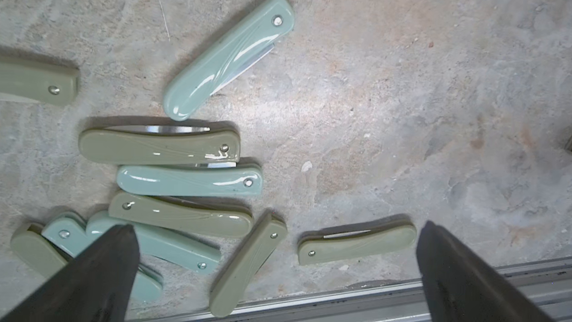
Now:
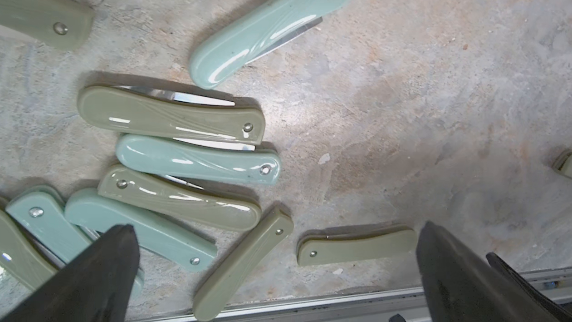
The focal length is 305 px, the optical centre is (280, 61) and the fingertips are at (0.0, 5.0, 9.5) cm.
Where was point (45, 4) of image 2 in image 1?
[38, 74]
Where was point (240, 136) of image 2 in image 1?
[218, 156]
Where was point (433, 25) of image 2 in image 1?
[391, 29]
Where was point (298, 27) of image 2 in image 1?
[251, 56]
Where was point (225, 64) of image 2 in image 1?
[190, 98]
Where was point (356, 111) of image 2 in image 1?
[328, 120]
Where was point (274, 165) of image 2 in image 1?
[256, 177]
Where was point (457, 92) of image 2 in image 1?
[433, 89]
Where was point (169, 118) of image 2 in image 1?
[154, 149]
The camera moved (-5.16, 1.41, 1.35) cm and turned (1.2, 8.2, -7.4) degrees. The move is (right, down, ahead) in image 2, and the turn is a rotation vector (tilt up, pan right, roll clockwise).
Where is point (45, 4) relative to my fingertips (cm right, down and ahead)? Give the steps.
Match in image 1: (38, 74)
Lens distortion: small
Corrected for the turn = (38, 74) rotated by (-1.2, -8.2, 7.4) degrees = (-43, 44)
Disparity in x = -43 − 45 = -88 px
Pixels from centre = -43 − 280 = -323 px
Depth = (focal length × move right − pixels from centre × move ahead) / disparity = (305 × (-5.16) − (-323) × 1.35) / (-88) = (-1573.8 − (-436.05)) / (-88) = -1137.75 / (-88) = 12.9 cm
Right of the camera = (x − centre x) × depth / focal length = (45 − 280) × 12.9 / 305 = -9.9 cm
Down from the camera = (y − centre y) × depth / focal length = (4 − 61) × 12.9 / 305 = -2.4 cm
From the fingertips = (right, down, depth) − fingertips = (-9.9, -2.4, 12.9) − (0.0, 5.0, 9.5) = (-9.9, -7.4, 3.4) cm
Between the fingers? no
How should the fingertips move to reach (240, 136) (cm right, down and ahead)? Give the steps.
Match in image 1: (218, 156)
Lens distortion: small
Corrected for the turn = (218, 156) rotated by (-1.2, -8.2, 7.4) degrees = (157, 155)
Disparity in x = 157 − 240 = -83 px
Pixels from centre = 157 − 280 = -123 px
Depth = (focal length × move right − pixels from centre × move ahead) / disparity = (305 × (-5.16) − (-123) × 1.35) / (-83) = (-1573.8 − (-166.05)) / (-83) = -1407.75 / (-83) = 17.0 cm
Right of the camera ≈ -2.2 cm
Down from the camera ≈ 3.8 cm
From the fingertips = (right, down, depth) − fingertips = (-2.2, 3.8, 17.0) − (0.0, 5.0, 9.5) = (-2.2, -1.2, 7.5) cm
Between the fingers? no
